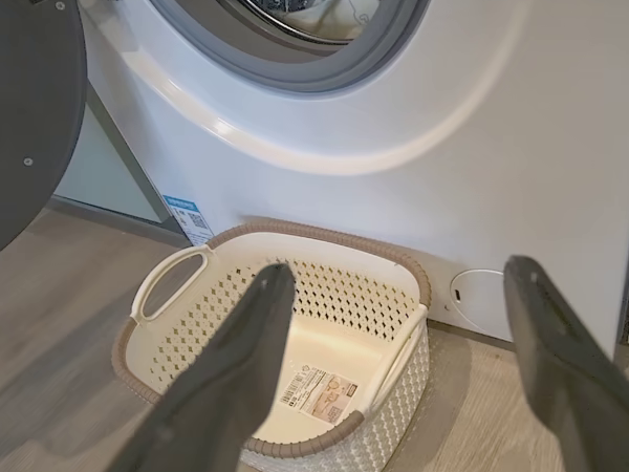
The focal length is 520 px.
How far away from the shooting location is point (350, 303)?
60.1cm

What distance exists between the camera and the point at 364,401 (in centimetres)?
38.6

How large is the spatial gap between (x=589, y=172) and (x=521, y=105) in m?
0.07

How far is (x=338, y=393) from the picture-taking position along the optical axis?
0.57 m

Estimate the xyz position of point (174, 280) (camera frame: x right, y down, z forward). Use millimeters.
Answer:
(-149, 48, 588)

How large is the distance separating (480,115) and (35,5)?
15.52 inches

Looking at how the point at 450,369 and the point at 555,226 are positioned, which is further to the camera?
the point at 450,369

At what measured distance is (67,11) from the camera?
19.21 inches

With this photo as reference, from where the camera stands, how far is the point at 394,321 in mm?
567

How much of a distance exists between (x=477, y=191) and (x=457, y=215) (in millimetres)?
38

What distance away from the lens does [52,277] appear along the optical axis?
0.94 meters

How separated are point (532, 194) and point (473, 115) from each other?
7.8 centimetres

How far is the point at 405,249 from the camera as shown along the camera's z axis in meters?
0.51

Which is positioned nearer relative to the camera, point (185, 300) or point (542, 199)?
point (542, 199)

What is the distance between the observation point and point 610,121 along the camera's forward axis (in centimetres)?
29.3

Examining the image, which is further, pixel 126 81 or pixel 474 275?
pixel 126 81

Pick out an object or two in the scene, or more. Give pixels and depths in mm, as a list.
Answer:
- basket (326,240): 559 mm

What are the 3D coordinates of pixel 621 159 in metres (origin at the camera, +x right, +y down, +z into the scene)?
(0.200, -0.049, 0.307)
